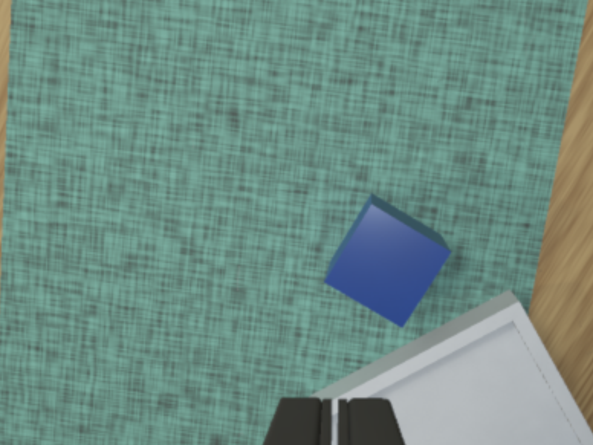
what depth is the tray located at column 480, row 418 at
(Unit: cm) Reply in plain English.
The tray located at column 480, row 418 lies at roughly 27.8 cm from the camera.
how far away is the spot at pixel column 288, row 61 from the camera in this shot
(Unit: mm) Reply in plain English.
Seen from the camera, the spot at pixel column 288, row 61 lies at a depth of 264 mm.
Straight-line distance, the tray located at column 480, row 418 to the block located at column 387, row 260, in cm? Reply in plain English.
Taking depth into account, the tray located at column 480, row 418 and the block located at column 387, row 260 are 9.9 cm apart.
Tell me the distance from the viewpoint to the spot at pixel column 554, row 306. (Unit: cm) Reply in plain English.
In this image, the depth of the spot at pixel column 554, row 306 is roughly 26.9 cm.
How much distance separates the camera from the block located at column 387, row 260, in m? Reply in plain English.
The block located at column 387, row 260 lies at roughly 0.237 m from the camera.
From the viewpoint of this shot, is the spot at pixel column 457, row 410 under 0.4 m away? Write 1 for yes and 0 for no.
1
